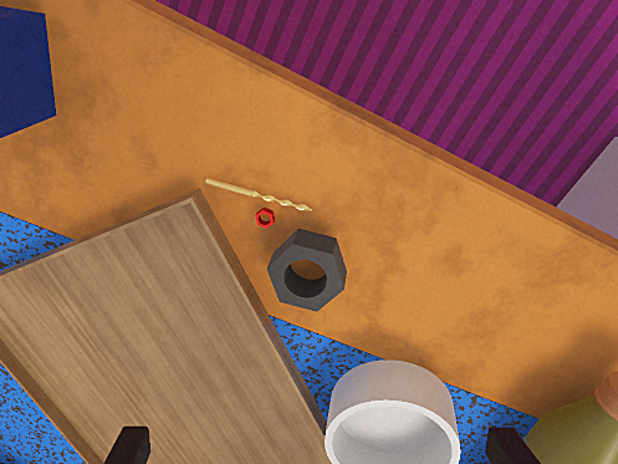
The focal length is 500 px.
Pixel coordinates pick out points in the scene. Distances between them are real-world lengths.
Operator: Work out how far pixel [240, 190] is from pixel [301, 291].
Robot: 6.6 cm.
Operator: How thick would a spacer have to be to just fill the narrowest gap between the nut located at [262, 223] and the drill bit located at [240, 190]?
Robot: 0.5 cm.
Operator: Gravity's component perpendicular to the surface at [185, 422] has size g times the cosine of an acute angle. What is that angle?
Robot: 0 degrees.
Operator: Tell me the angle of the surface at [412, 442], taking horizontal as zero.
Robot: 1 degree.
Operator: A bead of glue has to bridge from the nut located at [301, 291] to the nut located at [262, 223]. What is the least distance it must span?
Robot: 1.3 cm.
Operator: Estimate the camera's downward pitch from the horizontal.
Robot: 64 degrees.
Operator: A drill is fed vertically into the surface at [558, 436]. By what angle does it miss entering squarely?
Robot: 75 degrees.
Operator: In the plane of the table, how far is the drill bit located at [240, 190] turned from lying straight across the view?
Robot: 14 degrees.
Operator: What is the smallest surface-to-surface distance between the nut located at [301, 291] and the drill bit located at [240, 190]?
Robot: 1.2 cm.
